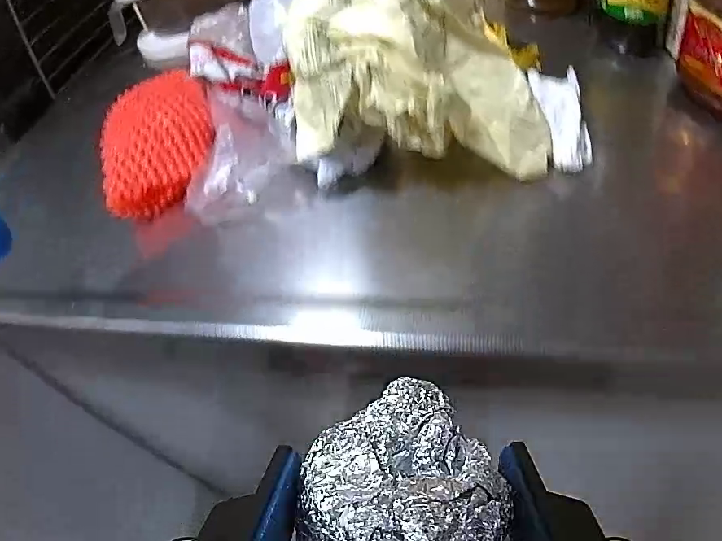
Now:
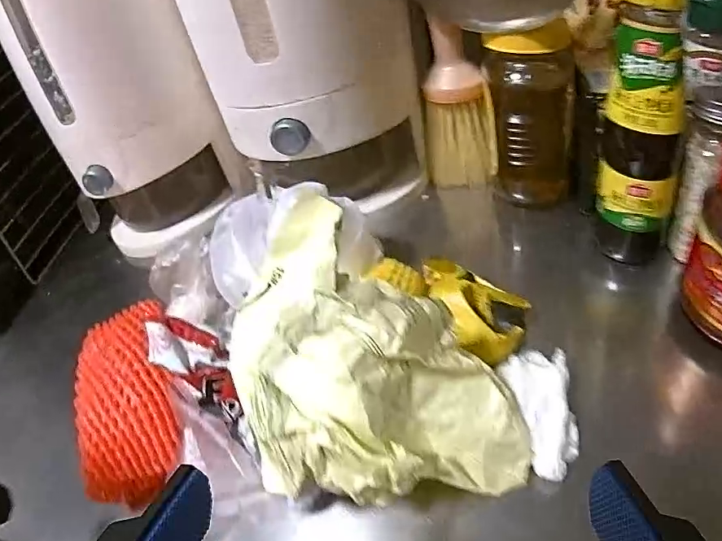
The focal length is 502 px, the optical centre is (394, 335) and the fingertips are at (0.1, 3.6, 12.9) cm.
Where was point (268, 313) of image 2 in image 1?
out of view
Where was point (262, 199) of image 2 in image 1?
out of view
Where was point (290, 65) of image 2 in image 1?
out of view
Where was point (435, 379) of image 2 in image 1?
[466, 47]
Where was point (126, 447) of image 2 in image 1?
[156, 159]
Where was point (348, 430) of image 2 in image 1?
[395, 50]
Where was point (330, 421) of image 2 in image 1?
[379, 44]
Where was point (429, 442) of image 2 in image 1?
[460, 96]
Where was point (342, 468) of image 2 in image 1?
[385, 89]
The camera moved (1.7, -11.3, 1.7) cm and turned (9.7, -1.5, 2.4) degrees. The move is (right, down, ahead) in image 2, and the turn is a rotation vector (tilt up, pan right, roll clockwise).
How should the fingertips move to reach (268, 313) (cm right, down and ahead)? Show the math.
Match in image 1: out of view, so can't triangulate
Depth by eye ≈ 19.6 cm
Right of the camera = (x - centre x) × depth / focal length = (268 - 394) × 19.6 / 502 = -4.9 cm
Down from the camera = (y - centre y) × depth / focal length = (313 - 335) × 19.6 / 502 = -0.9 cm
Offset = (right, down, depth) - fingertips = (-4.9, -0.9, 19.6) - (0.1, 3.6, 12.9) = (-5.0, -4.5, 6.7) cm
Is that point where the fingertips would close? no
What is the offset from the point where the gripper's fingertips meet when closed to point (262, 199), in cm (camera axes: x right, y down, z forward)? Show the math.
Match in image 1: out of view, so can't triangulate
Depth by eye ≈ 28.8 cm
Right of the camera ≈ -8.0 cm
Down from the camera ≈ -8.2 cm
Offset = (right, down, depth) - fingertips = (-8.0, -8.2, 28.8) - (0.1, 3.6, 12.9) = (-8.1, -11.8, 15.9) cm
Is that point where the fingertips would close? no
